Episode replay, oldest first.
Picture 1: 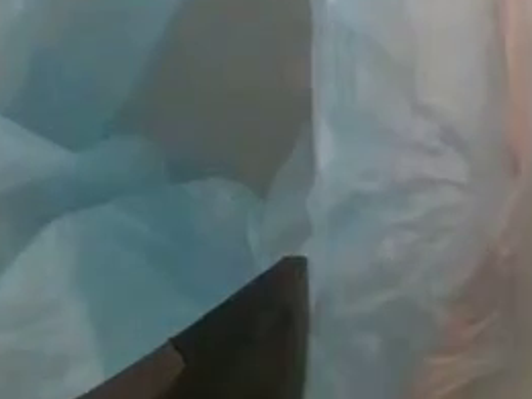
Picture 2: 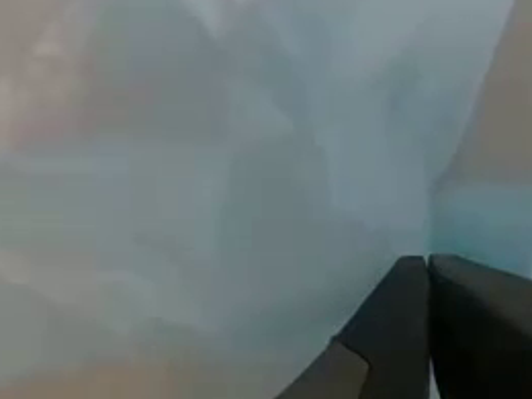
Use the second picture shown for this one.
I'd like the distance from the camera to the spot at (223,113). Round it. 13 cm.
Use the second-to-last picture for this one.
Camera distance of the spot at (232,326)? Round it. 8 cm.
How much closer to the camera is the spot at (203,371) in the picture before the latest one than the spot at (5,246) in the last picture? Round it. 6 cm.
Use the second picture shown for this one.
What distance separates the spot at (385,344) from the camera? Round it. 7 cm.
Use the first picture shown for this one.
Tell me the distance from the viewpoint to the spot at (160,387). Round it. 7 cm.
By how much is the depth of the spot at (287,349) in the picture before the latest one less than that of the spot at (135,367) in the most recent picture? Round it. 4 cm.
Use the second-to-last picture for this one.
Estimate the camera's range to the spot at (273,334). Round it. 9 cm.
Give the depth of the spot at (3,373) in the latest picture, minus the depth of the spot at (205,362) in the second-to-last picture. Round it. 6 cm.
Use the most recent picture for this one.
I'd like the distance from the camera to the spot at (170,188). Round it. 13 cm.
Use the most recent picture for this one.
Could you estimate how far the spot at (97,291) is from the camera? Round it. 13 cm.
